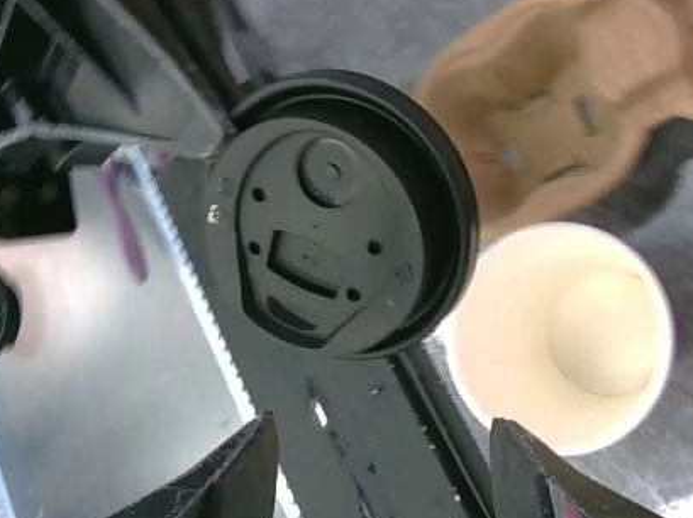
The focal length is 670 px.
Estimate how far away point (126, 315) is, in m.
0.541
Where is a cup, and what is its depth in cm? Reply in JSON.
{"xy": [561, 322], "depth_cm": 34.4}
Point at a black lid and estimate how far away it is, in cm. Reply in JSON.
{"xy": [339, 195], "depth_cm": 18.2}
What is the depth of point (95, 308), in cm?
56.5
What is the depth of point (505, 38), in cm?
31.2
